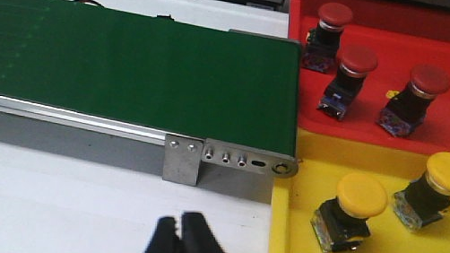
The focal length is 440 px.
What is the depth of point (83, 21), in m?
0.46
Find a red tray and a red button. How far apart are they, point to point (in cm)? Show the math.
Red tray: at (407, 36), depth: about 59.0 cm
Red button: at (431, 80), depth: about 42.1 cm
Gap across the image: about 10.1 cm
Depth gap = 59.0 - 42.1 = 16.9 cm
Distance = sqrt(gap across the image^2 + depth gap^2) = sqrt(10.1^2 + 16.9^2) = 19.7 cm
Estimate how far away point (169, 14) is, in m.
0.59
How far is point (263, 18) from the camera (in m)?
0.60
